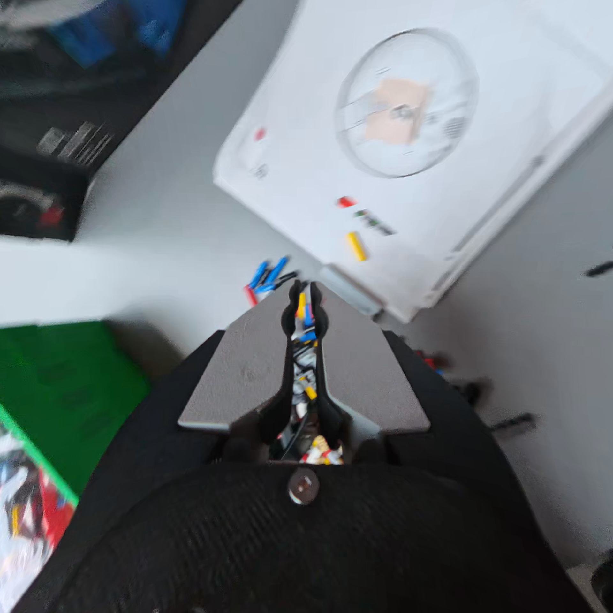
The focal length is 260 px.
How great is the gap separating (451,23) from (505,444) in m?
0.291

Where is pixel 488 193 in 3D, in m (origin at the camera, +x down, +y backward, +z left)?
(-0.077, -0.175, -0.124)

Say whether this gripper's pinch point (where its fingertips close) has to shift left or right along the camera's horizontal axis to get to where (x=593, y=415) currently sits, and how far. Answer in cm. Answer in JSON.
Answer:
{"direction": "right", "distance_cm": 21.0}

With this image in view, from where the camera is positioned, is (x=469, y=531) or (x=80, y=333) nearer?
(x=469, y=531)

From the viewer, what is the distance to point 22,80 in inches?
5.88

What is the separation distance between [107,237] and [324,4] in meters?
0.244

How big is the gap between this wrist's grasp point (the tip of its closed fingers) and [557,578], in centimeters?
13.2

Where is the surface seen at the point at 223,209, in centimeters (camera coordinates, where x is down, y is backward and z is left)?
(-8.0, -21.2, 6.9)

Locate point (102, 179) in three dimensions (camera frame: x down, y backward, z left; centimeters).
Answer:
(-11.1, -22.5, 17.8)

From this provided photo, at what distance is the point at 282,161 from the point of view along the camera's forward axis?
0.198 meters

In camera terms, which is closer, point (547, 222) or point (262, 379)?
point (262, 379)

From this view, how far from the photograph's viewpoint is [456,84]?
165 millimetres

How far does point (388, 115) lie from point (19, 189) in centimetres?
26.9

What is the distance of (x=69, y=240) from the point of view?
0.236 metres

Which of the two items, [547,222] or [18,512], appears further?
[18,512]

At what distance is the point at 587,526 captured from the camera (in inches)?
7.82

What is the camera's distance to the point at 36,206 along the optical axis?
7.91 inches

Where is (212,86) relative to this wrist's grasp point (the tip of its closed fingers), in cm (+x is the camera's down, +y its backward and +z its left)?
(-15.6, -4.7, 7.3)

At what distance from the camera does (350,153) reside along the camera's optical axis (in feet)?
0.617

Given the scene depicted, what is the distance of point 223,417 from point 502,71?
240 millimetres

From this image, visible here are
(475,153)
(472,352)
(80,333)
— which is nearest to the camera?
(475,153)

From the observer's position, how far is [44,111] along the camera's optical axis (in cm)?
16.7

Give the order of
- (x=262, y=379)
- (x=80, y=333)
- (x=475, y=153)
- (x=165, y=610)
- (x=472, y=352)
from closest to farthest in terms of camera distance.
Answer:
1. (x=165, y=610)
2. (x=262, y=379)
3. (x=475, y=153)
4. (x=472, y=352)
5. (x=80, y=333)

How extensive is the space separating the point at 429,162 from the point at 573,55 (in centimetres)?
8.5

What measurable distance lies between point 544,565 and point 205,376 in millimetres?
81

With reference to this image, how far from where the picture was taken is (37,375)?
0.556ft

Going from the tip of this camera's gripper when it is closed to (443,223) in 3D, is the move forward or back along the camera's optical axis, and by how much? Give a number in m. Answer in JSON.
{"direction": "forward", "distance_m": 0.032}
